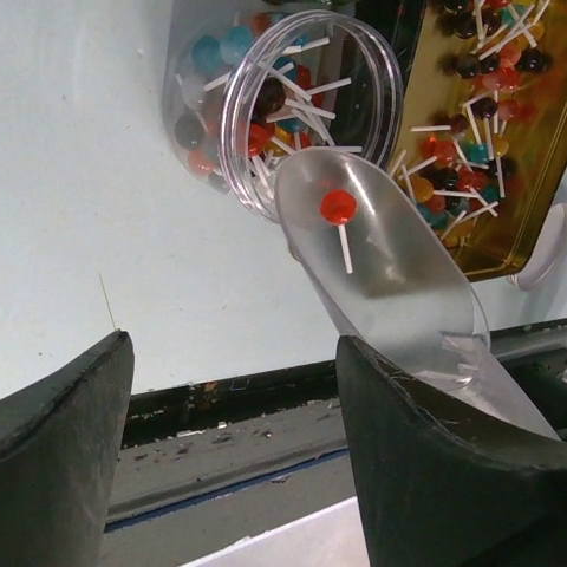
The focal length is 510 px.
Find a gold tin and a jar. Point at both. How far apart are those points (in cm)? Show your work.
Gold tin: pixel (491, 253), depth ~ 36.3 cm
Jar: pixel (227, 132), depth ~ 18.8 cm
Difference across the image ~ 18.8 cm
Depth difference = 36.3 - 18.8 = 17.5 cm
Total distance = sqrt(difference across the image**2 + depth difference**2) = sqrt(18.8**2 + 17.5**2) = 25.7 cm
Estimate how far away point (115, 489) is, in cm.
29.7
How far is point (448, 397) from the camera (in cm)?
9.4
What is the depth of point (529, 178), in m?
0.342
